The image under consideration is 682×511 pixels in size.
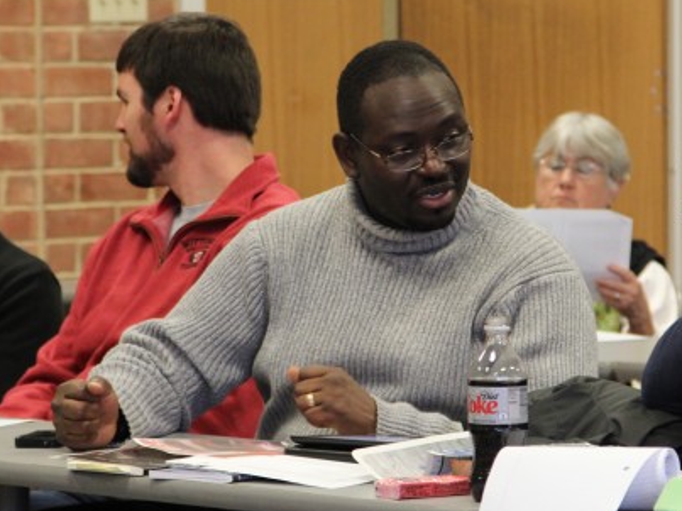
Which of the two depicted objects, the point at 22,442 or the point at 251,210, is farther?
the point at 251,210

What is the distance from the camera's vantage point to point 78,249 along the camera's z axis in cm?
923

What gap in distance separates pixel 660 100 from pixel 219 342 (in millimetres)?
4961

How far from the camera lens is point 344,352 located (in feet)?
17.8

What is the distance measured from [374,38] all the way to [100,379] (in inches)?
186

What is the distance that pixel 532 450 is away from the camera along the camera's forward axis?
4.07 meters

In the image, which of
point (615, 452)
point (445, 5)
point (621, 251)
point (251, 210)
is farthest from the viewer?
point (445, 5)

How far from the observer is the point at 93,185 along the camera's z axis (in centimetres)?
925

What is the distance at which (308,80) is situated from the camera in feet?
31.8

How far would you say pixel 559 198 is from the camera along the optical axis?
933cm

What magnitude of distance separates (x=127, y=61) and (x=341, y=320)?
135cm

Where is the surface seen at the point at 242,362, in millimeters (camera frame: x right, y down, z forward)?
(-151, 165, 5616)

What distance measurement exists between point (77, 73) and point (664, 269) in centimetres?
155

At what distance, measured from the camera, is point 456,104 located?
536 centimetres

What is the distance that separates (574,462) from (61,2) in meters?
5.33

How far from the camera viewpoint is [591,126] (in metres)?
9.36

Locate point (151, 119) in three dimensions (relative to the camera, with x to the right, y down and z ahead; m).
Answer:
(-0.34, -0.25, 6.58)

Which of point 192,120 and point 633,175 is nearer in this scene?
point 192,120

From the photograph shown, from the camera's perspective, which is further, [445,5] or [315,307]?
[445,5]

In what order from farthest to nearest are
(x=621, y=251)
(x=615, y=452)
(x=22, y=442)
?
1. (x=621, y=251)
2. (x=22, y=442)
3. (x=615, y=452)

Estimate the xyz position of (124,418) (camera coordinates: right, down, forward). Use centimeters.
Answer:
(-31, 23, 525)

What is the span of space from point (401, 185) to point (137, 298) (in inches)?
42.1

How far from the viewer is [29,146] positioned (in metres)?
9.13
